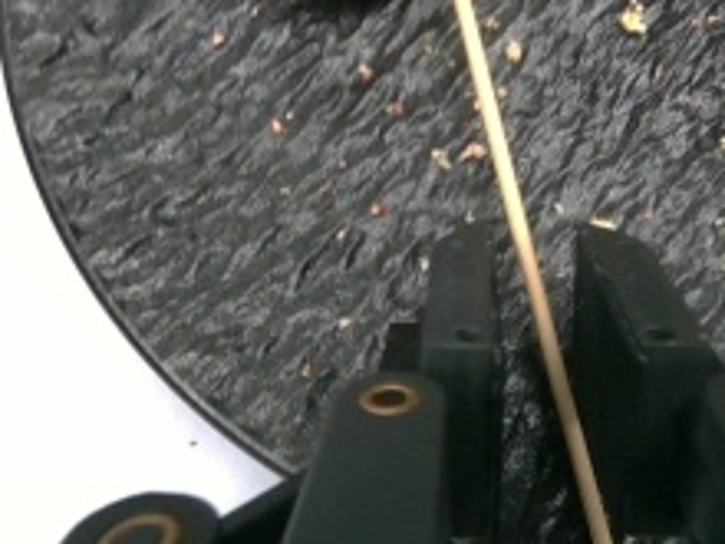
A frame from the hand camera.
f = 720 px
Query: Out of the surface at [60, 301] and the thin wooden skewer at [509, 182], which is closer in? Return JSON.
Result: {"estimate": "thin wooden skewer at [509, 182]"}
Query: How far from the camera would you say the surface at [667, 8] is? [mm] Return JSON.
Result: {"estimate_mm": 121}
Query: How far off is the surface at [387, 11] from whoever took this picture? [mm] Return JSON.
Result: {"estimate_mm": 127}
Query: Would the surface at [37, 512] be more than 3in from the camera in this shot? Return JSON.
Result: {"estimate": true}
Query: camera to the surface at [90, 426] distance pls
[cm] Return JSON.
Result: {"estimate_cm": 13.6}
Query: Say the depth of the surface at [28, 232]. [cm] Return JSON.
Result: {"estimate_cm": 14.2}
